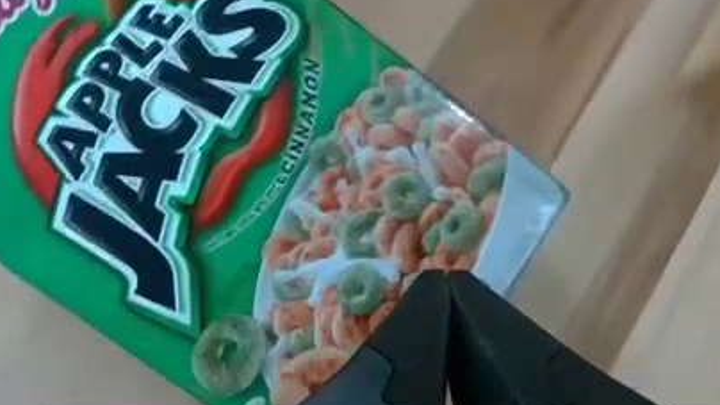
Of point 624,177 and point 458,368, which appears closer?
point 458,368

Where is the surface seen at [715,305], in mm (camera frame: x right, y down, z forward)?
(91, 27, 142)

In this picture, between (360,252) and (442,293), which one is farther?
(360,252)

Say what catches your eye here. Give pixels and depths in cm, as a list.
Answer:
- green cereal box [180, 141]: 12.9 cm

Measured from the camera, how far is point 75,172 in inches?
5.00

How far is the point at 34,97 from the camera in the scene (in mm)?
127

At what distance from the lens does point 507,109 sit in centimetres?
14.0

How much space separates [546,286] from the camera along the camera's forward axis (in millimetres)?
138

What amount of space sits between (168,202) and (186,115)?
0.020 metres

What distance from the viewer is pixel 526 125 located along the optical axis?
14.1 centimetres

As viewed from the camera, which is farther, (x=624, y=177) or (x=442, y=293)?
(x=624, y=177)

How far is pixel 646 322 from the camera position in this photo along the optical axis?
0.458 ft

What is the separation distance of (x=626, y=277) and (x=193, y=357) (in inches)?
4.07

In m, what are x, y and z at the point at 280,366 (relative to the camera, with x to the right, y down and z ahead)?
(-0.016, 0.034, 0.122)

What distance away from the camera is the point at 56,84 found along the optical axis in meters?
0.128

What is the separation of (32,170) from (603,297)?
133 mm

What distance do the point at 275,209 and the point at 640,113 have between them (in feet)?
0.312

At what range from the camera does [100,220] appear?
127 mm
